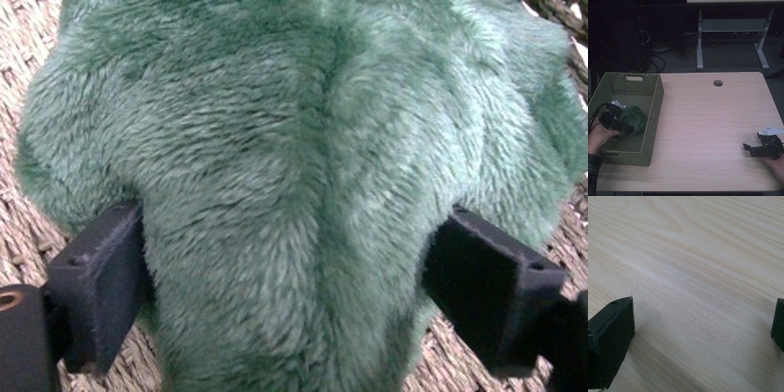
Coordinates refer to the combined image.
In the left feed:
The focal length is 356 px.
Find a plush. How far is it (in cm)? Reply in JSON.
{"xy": [314, 154], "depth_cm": 7.4}
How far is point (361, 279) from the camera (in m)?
0.072
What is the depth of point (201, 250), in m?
0.076
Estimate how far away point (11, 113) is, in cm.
14.6
